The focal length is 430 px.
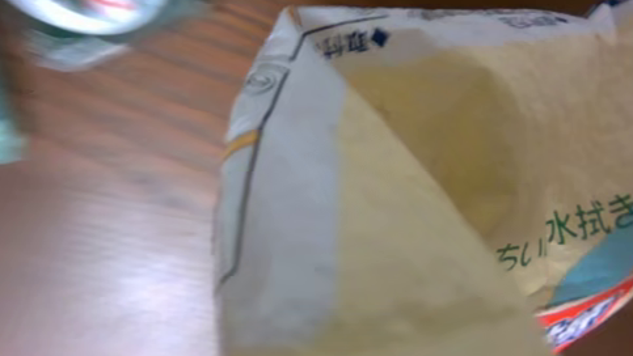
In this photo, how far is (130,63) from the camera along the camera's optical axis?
0.174 metres

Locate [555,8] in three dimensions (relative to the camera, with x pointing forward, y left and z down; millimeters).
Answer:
(199, -110, -78)

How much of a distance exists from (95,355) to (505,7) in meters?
0.251

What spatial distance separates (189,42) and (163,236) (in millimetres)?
86

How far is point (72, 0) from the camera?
144mm

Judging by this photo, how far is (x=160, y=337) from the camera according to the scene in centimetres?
20.2

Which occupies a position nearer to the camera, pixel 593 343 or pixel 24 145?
pixel 24 145

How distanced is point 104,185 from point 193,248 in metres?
0.047

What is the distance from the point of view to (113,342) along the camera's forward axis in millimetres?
199

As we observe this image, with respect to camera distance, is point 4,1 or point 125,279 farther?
point 125,279

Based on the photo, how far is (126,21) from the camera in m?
0.153

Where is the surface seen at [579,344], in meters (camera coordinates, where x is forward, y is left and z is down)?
(0.246, -0.155, 0.098)

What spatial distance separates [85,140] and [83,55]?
0.034 m

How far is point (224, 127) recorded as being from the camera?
7.32 inches

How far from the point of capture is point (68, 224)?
0.184 m

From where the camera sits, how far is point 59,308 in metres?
0.191

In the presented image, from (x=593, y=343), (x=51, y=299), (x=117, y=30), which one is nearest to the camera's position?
(x=117, y=30)

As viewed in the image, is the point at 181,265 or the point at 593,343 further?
the point at 593,343

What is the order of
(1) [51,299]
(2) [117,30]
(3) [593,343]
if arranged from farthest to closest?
(3) [593,343], (1) [51,299], (2) [117,30]

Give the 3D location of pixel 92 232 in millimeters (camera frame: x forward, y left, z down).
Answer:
(186, 100, 24)

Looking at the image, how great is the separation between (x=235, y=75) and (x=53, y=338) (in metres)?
0.149

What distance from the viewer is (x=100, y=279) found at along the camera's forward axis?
0.627 ft

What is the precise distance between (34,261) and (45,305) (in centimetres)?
2.2
